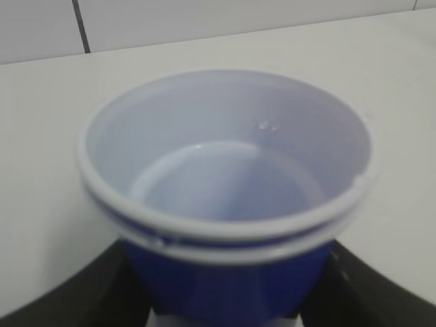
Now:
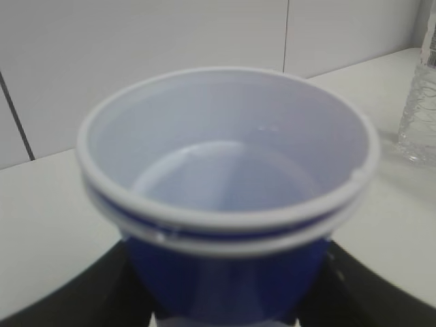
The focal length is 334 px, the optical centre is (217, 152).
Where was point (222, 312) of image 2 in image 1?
moved
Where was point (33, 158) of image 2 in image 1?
[88, 50]
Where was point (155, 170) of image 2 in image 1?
moved
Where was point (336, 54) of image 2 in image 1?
out of view
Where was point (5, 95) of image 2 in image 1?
out of view
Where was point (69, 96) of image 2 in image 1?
out of view
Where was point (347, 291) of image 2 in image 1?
on the gripper
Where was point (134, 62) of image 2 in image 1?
out of view
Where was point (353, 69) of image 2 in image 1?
out of view
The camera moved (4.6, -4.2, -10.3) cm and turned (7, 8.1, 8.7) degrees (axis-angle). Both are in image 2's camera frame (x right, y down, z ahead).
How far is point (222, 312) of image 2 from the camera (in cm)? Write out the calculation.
In image 1: it moved, so can't triangulate
Depth by eye: about 7.8 cm
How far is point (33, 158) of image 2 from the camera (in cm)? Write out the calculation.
In image 1: (88, 50)
Lens distortion: small
Without the rotation = (88, 50) rotated by (-7, -8.1, -8.7) degrees = (23, 113)
Disparity in y = 113 - 158 = -45 px
Pixels from centre = 113 - 152 = -39 px
Depth = (focal length * move down - pixels from centre * move ahead) / disparity = (334 * (-4.2) - (-39) * (-10.3)) / (-45) = (-1402.8 - 401.7) / (-45) = -1804.5 / (-45) = 40.1 cm
